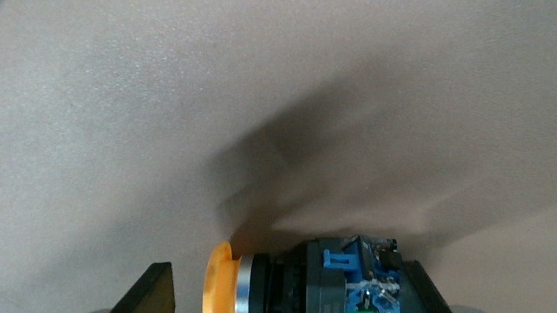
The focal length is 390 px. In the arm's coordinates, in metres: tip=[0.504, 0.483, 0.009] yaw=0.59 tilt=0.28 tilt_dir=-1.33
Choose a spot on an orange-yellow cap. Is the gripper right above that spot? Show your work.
Orange-yellow cap: at (219, 293)
Where the gripper would land: (286, 268)
Error right in the picture ~ -0.024 m
Error up in the picture ~ 0.003 m
Picture right, in the arm's axes = (cos(yaw), sin(yaw)) = (cos(0.59), sin(0.59)) = (0.831, 0.556)
Picture up, in the arm's axes = (-sin(yaw), cos(yaw)) = (-0.556, 0.831)
Move = error right * picture right + error up * picture up = -0.024 * (0.831, 0.556) + 0.003 * (-0.556, 0.831) = (-0.022, -0.011) m
New position = tip + move = (0.504, 0.483) + (-0.022, -0.011) = (0.482, 0.472) m
Length of the move = sqrt((-0.022)**2 + (-0.011)**2) = 0.025 m
Lined up (within 0.02 m)? 0.025 >= 0.02, so no
